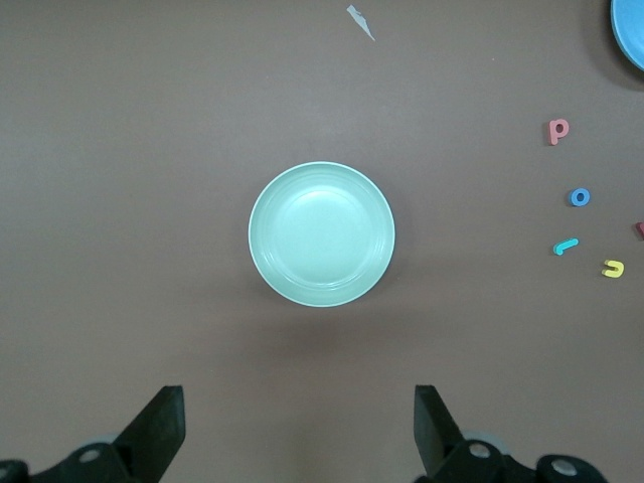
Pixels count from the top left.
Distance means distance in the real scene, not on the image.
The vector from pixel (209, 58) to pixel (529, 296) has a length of 55.4 cm.
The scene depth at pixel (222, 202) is 54.4 cm.
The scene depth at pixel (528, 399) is 58.4 cm.
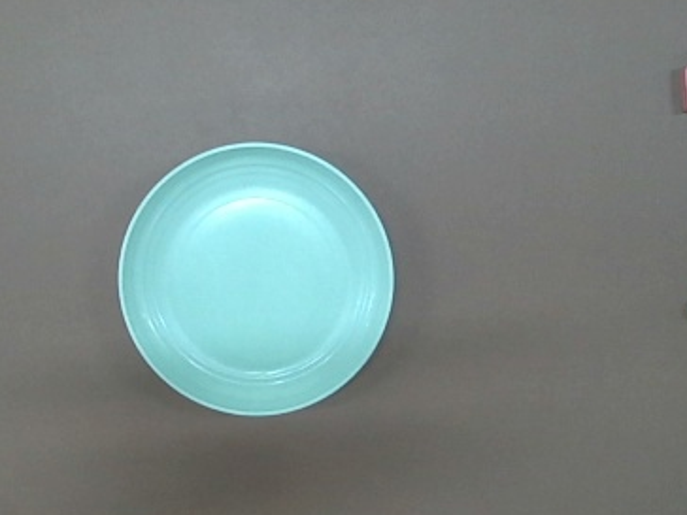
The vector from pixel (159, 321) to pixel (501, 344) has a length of 25.8 cm.
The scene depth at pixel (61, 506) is 54.5 cm.
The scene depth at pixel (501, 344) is 56.7 cm.
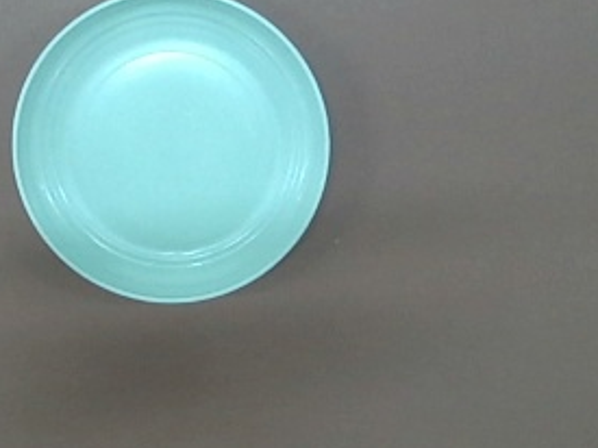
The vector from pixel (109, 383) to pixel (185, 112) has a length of 19.2 cm.
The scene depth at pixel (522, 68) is 55.9 cm.
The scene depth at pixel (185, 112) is 53.1 cm.
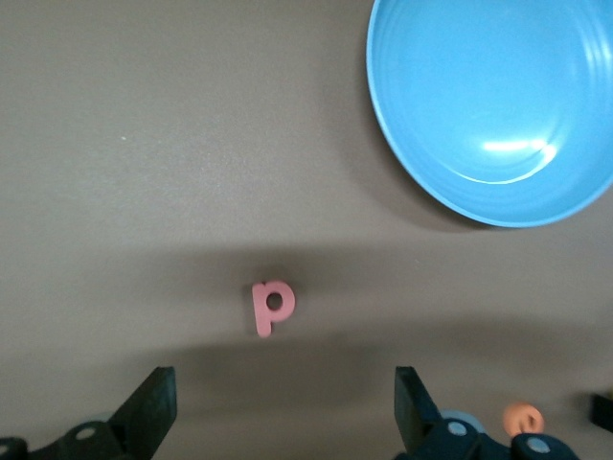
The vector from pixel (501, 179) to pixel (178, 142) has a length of 21.1 cm.
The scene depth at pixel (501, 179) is 25.2 cm.
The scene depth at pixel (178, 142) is 21.6 cm.
